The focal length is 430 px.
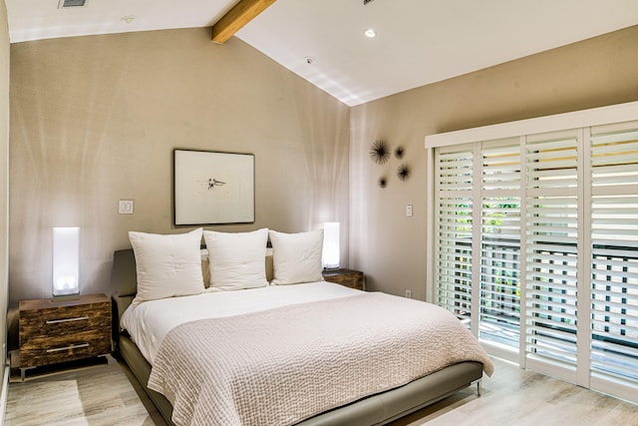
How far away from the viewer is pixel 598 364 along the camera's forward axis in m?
3.07

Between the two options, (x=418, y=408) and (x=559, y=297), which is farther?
(x=559, y=297)

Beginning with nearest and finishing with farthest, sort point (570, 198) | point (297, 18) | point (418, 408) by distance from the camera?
point (418, 408), point (570, 198), point (297, 18)

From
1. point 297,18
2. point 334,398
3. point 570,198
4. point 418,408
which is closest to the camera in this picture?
point 334,398

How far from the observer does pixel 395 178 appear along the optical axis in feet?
15.5

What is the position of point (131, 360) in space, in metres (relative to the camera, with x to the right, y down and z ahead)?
(-1.36, 1.07, 3.08)

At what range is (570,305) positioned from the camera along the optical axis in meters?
3.19

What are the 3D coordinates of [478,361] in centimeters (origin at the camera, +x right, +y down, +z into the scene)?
(111, 103, 297)

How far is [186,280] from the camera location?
11.3 ft

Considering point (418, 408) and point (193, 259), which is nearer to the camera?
point (418, 408)

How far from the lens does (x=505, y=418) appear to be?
2.67 metres

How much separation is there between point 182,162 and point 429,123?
248 centimetres

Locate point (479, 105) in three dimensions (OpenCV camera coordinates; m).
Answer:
(1.47, -0.98, 3.90)

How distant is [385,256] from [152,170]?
8.66 feet

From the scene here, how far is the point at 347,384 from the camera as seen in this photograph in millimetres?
2271

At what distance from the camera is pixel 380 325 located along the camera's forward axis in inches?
102

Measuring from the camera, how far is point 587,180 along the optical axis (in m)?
3.10

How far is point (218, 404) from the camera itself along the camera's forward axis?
1872mm

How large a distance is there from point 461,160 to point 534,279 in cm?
123

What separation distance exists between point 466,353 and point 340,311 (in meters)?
0.90

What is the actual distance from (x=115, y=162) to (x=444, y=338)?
308 cm

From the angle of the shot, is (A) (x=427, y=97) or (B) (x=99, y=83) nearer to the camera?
(B) (x=99, y=83)

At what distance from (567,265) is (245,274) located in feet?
8.46
